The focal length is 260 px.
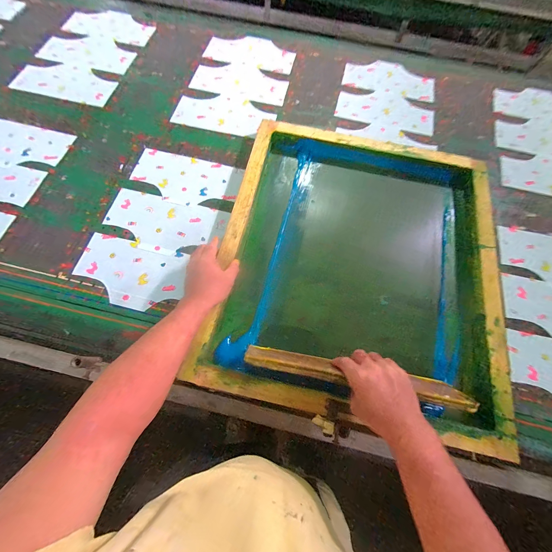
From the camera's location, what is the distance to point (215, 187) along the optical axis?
0.719 metres

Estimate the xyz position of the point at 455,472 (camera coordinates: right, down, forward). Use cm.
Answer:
(22.3, 24.4, 32.2)

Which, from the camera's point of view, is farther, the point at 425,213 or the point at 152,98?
the point at 152,98

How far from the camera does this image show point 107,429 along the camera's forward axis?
0.312 m

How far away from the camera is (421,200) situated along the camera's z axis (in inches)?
28.36

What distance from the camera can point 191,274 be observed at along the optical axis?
51.9cm

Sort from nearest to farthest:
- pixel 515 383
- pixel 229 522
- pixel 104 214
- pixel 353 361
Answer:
1. pixel 229 522
2. pixel 353 361
3. pixel 515 383
4. pixel 104 214

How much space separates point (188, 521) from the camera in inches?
11.11

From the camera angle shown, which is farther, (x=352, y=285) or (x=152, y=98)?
(x=152, y=98)

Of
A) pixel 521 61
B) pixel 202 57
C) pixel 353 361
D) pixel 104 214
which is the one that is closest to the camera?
pixel 353 361

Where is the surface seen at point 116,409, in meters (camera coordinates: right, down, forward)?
(-0.205, 0.171, 0.331)

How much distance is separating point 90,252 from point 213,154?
42.1 cm

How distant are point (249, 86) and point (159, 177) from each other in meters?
0.464

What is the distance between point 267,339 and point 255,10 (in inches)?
52.01

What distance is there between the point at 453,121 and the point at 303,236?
2.227ft

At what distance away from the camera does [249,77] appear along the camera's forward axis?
0.895 m

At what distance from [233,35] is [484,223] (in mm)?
1097

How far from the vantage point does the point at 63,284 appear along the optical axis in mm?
599

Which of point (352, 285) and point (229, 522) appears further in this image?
point (352, 285)

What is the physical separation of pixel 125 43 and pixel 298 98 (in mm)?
685

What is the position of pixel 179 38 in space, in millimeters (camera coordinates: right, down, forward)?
(-363, -891, 970)

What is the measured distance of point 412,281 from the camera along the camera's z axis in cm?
62.7

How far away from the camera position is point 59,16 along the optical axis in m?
1.323
